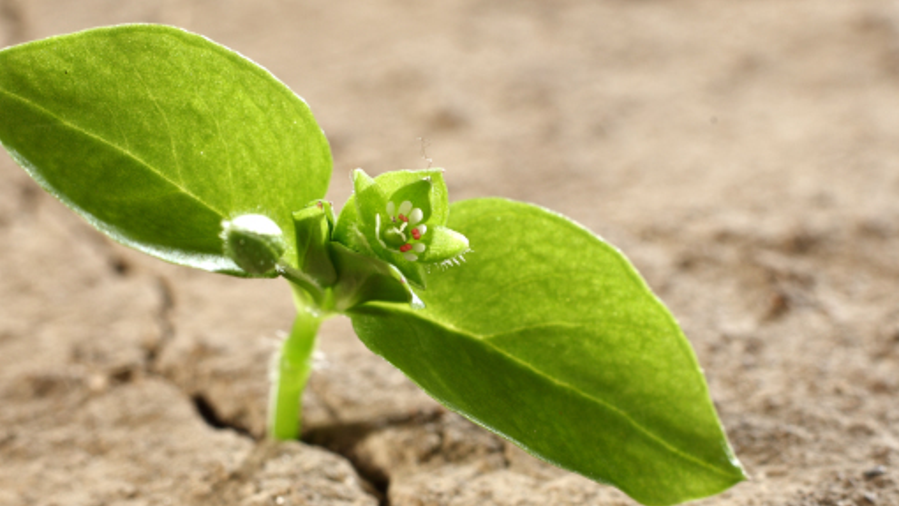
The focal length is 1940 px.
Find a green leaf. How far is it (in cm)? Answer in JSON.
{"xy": [561, 355], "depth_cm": 8.2}
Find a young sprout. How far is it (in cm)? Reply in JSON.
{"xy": [364, 258], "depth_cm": 8.3}
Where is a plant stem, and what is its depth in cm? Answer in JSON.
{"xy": [295, 371], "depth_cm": 9.3}
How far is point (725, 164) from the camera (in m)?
0.118
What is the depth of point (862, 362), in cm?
10.2
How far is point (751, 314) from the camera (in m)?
0.105
